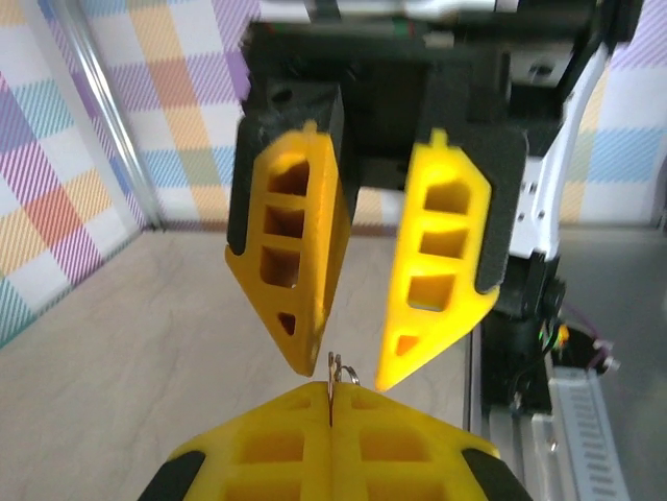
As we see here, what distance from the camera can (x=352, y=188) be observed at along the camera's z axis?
5.61 inches

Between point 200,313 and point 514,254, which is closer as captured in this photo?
point 514,254

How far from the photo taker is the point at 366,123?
0.130 metres

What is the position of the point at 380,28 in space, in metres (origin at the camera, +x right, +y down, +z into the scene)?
(0.015, -0.063, 0.115)

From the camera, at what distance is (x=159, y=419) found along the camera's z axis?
1.610ft

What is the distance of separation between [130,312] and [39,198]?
0.283 meters

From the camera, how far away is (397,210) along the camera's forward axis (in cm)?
80.7

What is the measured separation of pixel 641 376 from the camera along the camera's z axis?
443 millimetres

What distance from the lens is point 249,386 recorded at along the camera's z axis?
20.18 inches

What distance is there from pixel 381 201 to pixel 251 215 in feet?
2.343

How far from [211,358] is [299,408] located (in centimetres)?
52.3

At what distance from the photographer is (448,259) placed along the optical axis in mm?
98

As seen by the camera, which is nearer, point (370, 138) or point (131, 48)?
point (370, 138)

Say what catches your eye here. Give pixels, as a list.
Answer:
- keyring (336, 373)

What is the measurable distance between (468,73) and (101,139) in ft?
3.069

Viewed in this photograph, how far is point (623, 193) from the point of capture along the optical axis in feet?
2.173

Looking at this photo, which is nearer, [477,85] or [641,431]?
[477,85]

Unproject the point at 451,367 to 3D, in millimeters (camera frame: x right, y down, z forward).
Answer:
(150, 140, 493)
